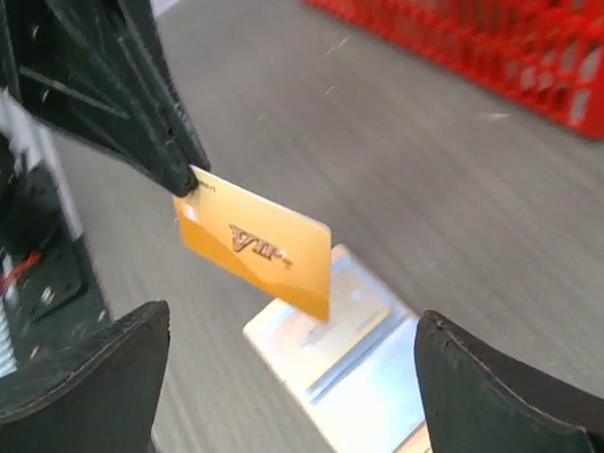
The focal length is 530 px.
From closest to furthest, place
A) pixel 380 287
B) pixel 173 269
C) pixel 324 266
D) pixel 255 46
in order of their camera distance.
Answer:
pixel 324 266, pixel 380 287, pixel 173 269, pixel 255 46

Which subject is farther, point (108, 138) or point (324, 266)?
point (108, 138)

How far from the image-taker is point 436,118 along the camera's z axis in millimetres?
462

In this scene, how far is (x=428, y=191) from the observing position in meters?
0.426

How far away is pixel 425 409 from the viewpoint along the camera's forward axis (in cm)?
13.5

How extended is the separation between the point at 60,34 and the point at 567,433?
0.214 m

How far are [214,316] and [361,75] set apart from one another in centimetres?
27.0

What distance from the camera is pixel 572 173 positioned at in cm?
39.5

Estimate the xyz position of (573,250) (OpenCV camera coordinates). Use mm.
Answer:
(190, 17, 365)

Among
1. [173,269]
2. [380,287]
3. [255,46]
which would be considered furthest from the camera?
[255,46]

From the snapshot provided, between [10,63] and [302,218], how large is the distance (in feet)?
0.426

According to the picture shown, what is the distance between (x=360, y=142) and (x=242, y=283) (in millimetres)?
164

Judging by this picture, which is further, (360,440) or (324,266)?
(360,440)

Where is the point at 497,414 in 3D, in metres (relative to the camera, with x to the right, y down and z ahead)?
(0.033, 0.032, 0.087)

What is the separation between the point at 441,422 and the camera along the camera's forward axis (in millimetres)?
120

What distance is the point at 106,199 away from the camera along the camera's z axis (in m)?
0.542

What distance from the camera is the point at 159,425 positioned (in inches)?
15.53

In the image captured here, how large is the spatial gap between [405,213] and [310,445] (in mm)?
192

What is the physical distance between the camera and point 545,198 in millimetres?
391

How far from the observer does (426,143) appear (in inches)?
17.74

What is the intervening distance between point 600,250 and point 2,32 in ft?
1.206

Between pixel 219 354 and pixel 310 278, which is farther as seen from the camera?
pixel 219 354

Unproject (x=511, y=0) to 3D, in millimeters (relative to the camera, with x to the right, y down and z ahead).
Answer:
(135, -146, 345)
